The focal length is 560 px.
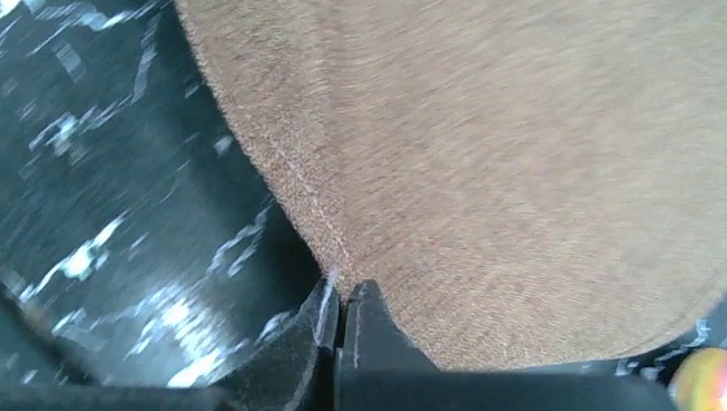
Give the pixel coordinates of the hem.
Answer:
(343,270)

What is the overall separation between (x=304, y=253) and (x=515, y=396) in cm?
20.6

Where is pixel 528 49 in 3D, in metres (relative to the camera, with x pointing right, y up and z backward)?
(0.073, 0.069, -0.249)

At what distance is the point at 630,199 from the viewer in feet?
0.836

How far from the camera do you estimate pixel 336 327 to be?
0.355ft

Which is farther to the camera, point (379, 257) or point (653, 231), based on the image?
point (653, 231)

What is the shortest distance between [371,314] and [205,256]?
0.133 meters

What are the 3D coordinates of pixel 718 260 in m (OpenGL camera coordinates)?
(0.170, -0.026, -0.262)

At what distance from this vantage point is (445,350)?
0.234 metres

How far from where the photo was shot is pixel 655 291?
25.4cm

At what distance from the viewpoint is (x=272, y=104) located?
0.233 meters

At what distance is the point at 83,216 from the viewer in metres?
0.224

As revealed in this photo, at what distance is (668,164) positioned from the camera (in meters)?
0.259

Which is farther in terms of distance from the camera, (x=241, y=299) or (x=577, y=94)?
(x=577, y=94)

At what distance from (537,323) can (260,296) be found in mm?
120

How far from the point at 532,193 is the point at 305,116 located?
0.104m

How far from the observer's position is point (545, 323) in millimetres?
242

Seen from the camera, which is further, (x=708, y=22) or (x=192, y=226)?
(x=708, y=22)
